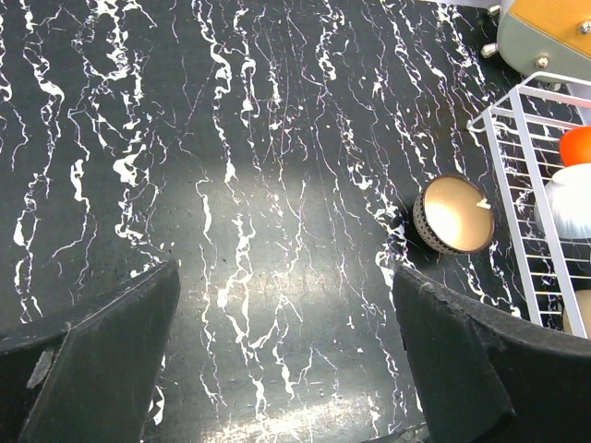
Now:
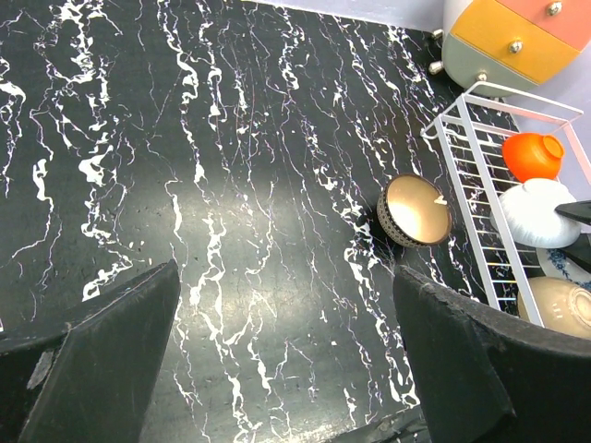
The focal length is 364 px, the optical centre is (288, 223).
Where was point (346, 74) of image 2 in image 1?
[388, 61]
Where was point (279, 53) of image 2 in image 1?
[316, 41]
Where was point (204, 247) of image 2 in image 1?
[233, 249]
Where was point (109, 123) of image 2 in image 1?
[142, 121]
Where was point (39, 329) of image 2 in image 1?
on the gripper
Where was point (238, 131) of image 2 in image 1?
[271, 127]
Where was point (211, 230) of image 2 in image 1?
[240, 231]
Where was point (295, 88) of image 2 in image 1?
[333, 78]
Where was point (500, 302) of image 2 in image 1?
[543, 315]
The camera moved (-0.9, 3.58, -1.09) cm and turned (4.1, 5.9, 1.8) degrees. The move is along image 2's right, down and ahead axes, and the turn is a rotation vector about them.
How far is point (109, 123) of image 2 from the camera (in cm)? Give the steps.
In image 1: (142, 121)
Lens distortion: small
Corrected for the turn = (142, 121) rotated by (-4.1, -5.9, -1.8) degrees = (97, 150)
Shift in y = 150 − 123 = 27 px
Pixels from centre = 150 − 223 = -73 px
Depth = (focal length × move down − pixels from centre × move ahead) / shift = (364 × 3.58 − (-73) × (-1.09)) / 27 = (1303.12 − 79.57) / 27 = 1223.55 / 27 = 45.3 cm
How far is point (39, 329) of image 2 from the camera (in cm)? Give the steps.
In image 1: it moves with the camera, so can't triangulate
Depth by eye ≈ 7.8 cm
